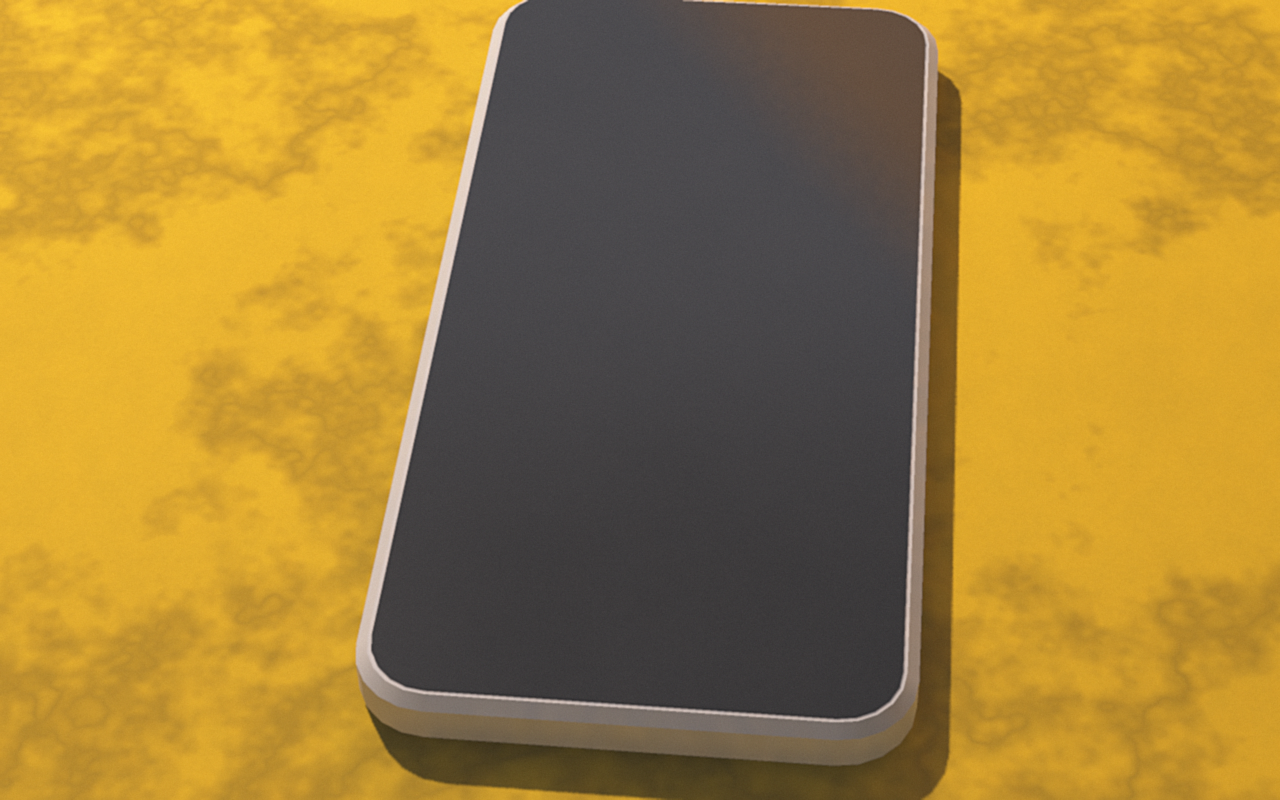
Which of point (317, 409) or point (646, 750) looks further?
point (317, 409)

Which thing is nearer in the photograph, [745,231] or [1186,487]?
[1186,487]

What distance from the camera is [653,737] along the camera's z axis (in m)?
0.315

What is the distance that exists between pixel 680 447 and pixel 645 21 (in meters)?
0.091

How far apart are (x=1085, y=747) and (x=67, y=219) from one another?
170mm

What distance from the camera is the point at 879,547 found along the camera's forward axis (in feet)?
1.084

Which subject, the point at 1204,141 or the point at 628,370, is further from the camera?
the point at 1204,141

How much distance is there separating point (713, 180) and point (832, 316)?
33mm

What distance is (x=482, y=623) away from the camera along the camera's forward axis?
1.059ft

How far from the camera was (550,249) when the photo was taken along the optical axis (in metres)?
0.370

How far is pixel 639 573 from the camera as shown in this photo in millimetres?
328

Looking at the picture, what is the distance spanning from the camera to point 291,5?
1.394ft

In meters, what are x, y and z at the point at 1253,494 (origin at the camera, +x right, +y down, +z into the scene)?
(0.081, 0.012, 0.347)

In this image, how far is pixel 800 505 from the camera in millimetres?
336

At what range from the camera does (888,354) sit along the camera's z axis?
1.164 feet

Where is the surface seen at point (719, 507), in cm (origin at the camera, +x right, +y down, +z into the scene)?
(1.0, 1.4, 33.6)

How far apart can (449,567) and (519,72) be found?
0.325ft
